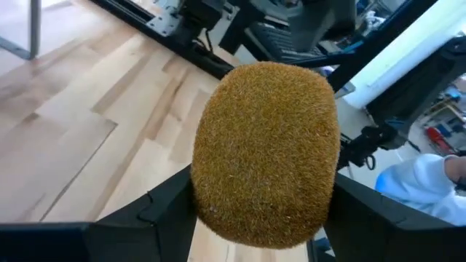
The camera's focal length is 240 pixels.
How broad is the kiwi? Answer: 4.7 centimeters
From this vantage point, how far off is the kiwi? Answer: 7.5 centimeters
